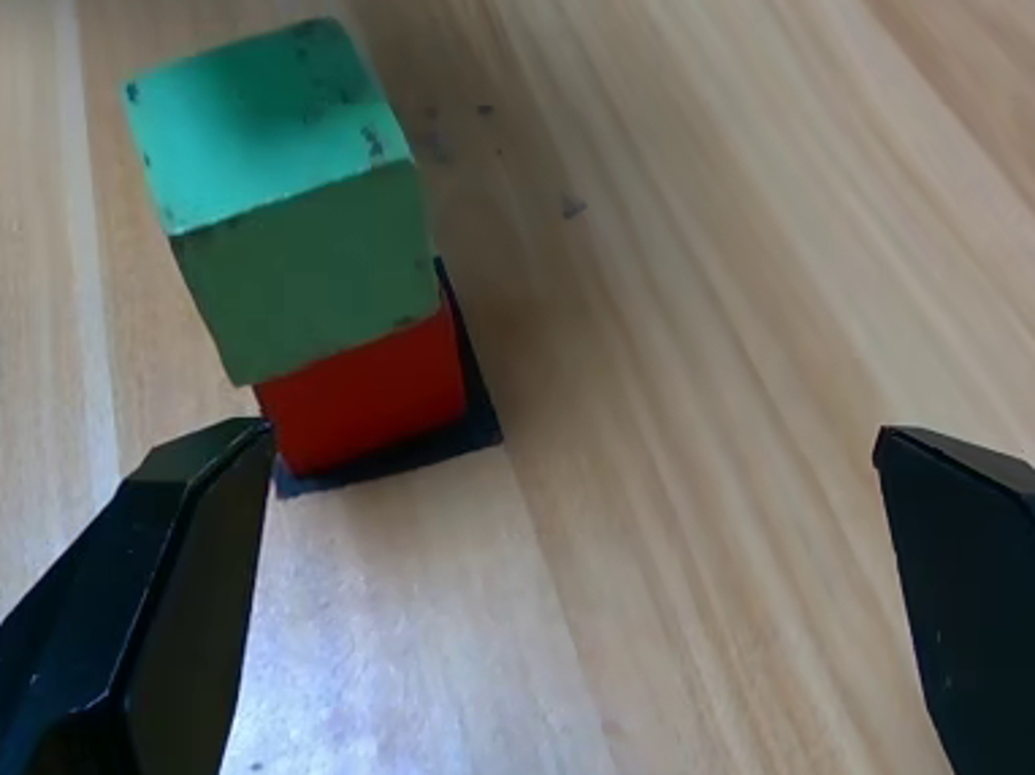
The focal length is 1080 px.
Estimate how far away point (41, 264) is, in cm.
24.8
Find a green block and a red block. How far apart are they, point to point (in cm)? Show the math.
Green block: at (280, 172), depth ≈ 15.8 cm
Red block: at (383, 394), depth ≈ 20.5 cm
Offset across the image ≈ 3.4 cm
Depth offset = 20.5 − 15.8 = 4.7 cm
Distance = √(offset across the image² + depth offset²) = √(3.4² + 4.7²) = 5.8 cm
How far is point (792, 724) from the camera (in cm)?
18.2
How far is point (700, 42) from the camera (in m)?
0.287
